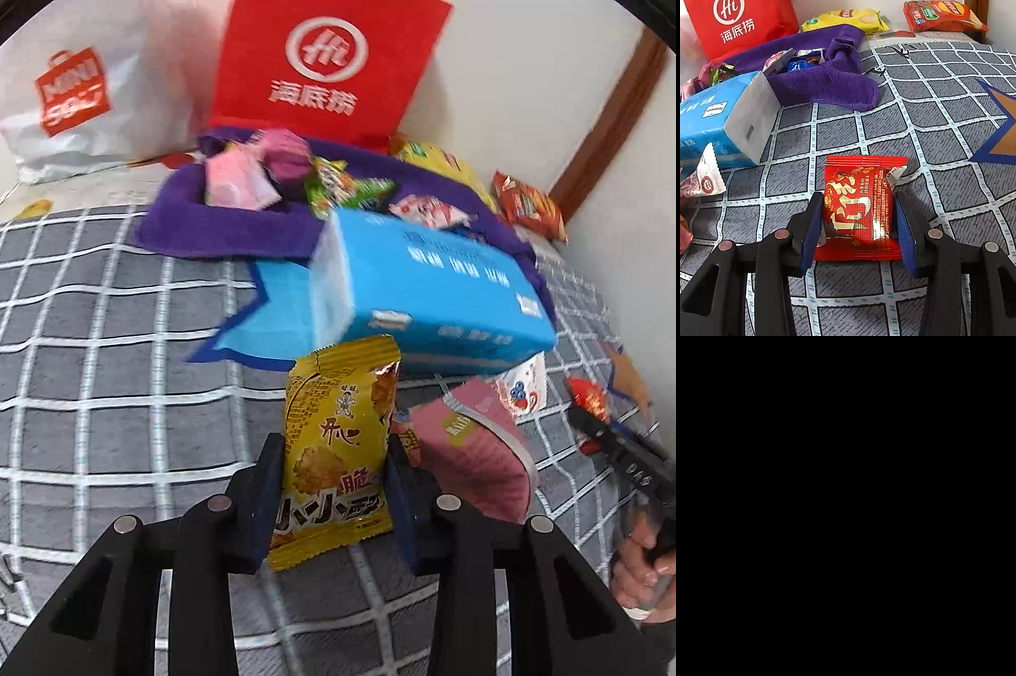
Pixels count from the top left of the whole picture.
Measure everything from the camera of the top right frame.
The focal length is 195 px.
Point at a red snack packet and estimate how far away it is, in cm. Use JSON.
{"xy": [860, 205], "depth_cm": 10.0}
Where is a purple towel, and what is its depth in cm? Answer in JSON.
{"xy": [823, 78], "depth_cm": 17.9}
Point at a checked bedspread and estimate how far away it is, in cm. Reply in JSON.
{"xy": [918, 122], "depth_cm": 15.8}
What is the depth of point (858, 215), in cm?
9.9
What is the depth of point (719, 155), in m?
0.139
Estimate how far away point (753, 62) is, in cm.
33.7
